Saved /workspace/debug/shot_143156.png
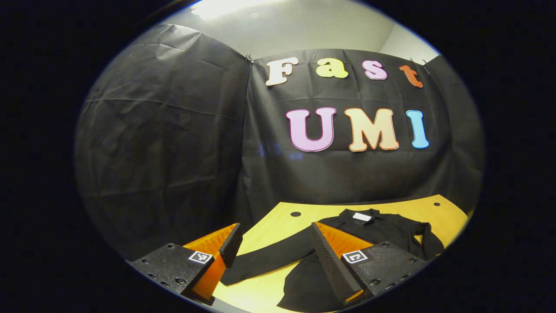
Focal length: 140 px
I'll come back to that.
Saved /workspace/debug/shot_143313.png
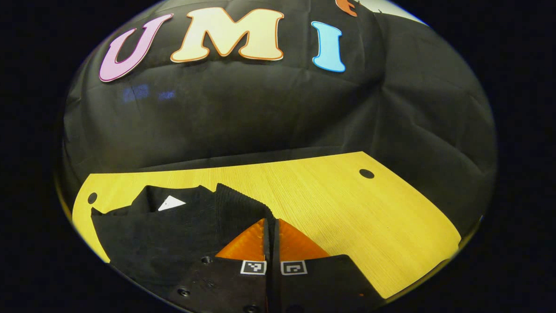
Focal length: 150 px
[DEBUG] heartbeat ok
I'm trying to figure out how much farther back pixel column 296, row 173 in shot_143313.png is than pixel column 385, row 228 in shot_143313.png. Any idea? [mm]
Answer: 173 mm
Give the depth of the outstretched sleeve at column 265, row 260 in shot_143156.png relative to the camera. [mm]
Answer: 287 mm
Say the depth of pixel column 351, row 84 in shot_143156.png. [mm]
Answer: 674 mm
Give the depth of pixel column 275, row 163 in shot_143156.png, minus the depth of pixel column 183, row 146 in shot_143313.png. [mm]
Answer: 516 mm
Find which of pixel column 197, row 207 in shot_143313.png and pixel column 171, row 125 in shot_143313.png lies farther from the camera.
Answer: pixel column 171, row 125 in shot_143313.png
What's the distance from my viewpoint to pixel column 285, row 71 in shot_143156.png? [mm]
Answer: 871 mm
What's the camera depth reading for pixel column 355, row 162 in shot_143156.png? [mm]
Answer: 699 mm
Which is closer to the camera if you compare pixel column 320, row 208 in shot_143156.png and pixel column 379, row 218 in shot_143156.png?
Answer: pixel column 379, row 218 in shot_143156.png
